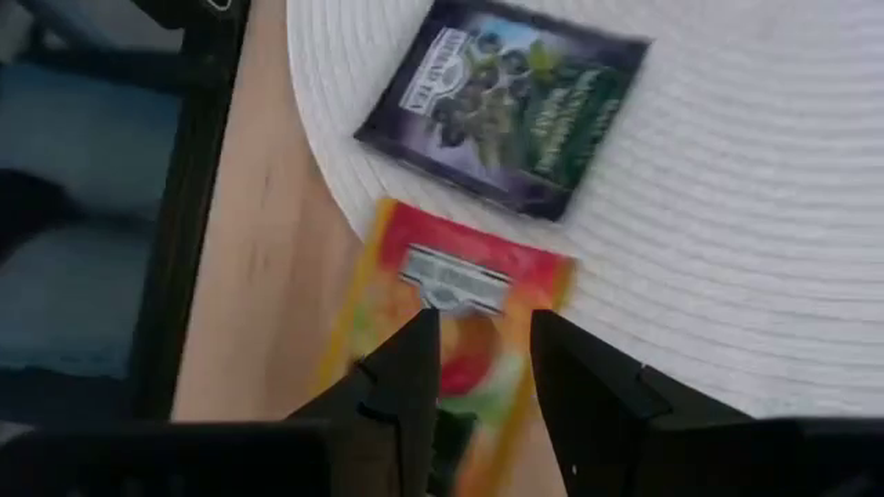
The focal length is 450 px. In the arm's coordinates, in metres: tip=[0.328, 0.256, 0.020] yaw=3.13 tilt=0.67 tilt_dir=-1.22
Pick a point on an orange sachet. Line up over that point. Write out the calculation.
Orange sachet: pixel (449, 311)
Spot straight below the gripper: (504, 331)
Error right in the image ~ -0.016 m
Error up in the image ~ 0.007 m
Image right, in the arm's axes = (cos(yaw), sin(yaw)) = (cos(3.13), sin(3.13)) = (-1.000, 0.012)
Image up, in the arm's axes = (-sin(yaw), cos(yaw)) = (-0.012, -1.000)
Move = error right * image right + error up * image up = -0.016 * (-1.000, 0.012) + 0.007 * (-0.012, -1.000) = (0.016, -0.007) m
Target = tip + move = (0.328, 0.256) + (0.016, -0.007) = (0.344, 0.249) m
Distance to move = sqrt(0.016**2 + (-0.007)**2) = 0.017 m
Already lined up (within 0.02 m)? 0.017 < 0.02, so yes
